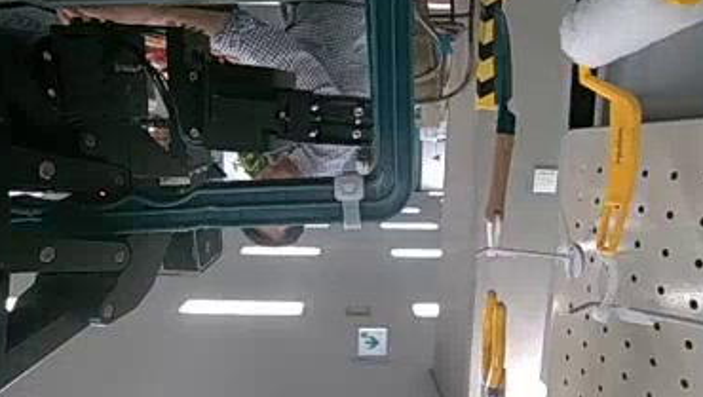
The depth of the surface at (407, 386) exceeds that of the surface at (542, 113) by 87 centimetres.
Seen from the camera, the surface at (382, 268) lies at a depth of 407 centimetres.
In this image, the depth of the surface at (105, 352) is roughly 325 centimetres.
